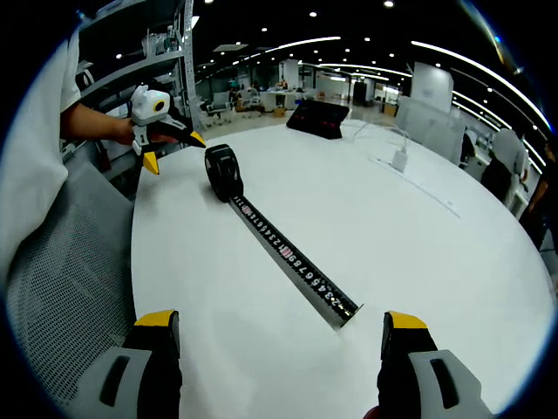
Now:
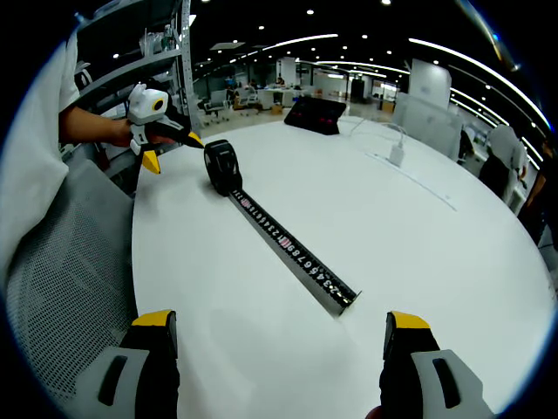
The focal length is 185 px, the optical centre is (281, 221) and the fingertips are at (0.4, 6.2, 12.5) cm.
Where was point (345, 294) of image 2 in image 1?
[346, 307]
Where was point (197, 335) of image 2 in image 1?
[197, 335]
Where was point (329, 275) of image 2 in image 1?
[330, 287]
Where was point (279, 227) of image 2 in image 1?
[280, 236]
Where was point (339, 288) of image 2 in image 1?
[341, 300]
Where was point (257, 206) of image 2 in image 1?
[258, 214]
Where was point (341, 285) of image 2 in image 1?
[342, 297]
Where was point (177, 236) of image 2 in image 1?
[176, 241]
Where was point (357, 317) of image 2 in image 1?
[358, 328]
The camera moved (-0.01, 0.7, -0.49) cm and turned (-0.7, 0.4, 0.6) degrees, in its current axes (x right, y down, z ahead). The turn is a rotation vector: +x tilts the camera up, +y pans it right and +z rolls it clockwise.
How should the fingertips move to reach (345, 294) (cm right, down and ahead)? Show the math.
Same point in image 1: (346, 307)
Lens distortion: too large to triangulate
Estimated depth: about 15.8 cm
Right of the camera: about 6.0 cm
Down from the camera: about 7.0 cm
From the fingertips = (right, down, depth) - fingertips = (6.0, 7.0, 15.8) - (0.4, 6.2, 12.5) = (5.6, 0.8, 3.3) cm
Would closing now pinch that exact spot? no
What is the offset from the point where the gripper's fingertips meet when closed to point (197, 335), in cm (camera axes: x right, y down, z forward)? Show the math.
Same point in image 1: (197, 335)
Lens distortion: too large to triangulate
Estimated depth: about 13.8 cm
Right of the camera: about -8.0 cm
Down from the camera: about 10.9 cm
From the fingertips = (right, down, depth) - fingertips = (-8.0, 10.9, 13.8) - (0.4, 6.2, 12.5) = (-8.4, 4.7, 1.3) cm
Would closing now pinch that exact spot? no
